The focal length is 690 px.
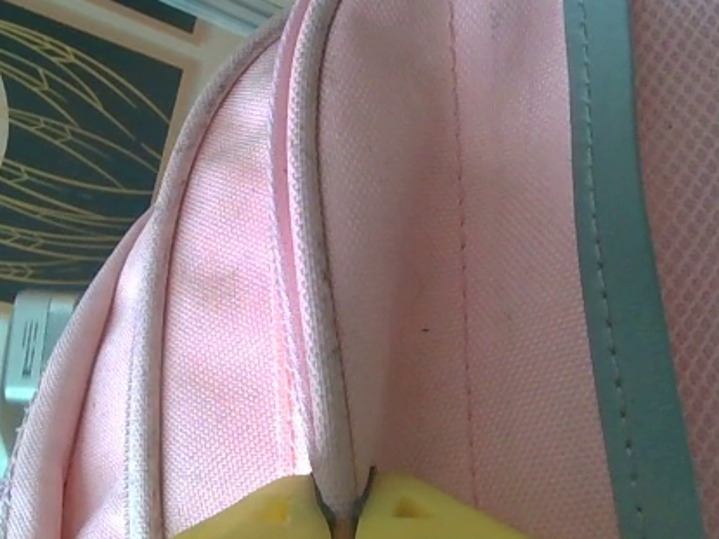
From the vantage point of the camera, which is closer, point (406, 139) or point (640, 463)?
point (640, 463)

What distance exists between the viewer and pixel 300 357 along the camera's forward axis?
9.1 centimetres

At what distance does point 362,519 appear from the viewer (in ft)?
0.25

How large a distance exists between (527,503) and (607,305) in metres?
0.03

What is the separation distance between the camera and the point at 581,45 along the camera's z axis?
10.8cm

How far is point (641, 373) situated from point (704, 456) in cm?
1.4

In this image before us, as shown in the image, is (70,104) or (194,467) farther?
(70,104)

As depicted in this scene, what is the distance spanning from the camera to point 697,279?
9.8 cm

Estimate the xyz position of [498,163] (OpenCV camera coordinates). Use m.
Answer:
(0.022, -0.017, 0.112)

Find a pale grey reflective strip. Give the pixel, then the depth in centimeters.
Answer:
(626, 188), 10.0 centimeters

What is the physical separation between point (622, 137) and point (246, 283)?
0.209 feet

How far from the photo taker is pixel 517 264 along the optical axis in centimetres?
10.7

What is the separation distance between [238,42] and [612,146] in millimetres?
794

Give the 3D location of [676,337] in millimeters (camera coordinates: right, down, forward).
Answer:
(44, 9, 97)

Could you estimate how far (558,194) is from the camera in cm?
10.5

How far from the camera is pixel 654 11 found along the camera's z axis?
0.349ft

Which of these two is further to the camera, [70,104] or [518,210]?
[70,104]

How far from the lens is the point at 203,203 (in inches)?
4.97
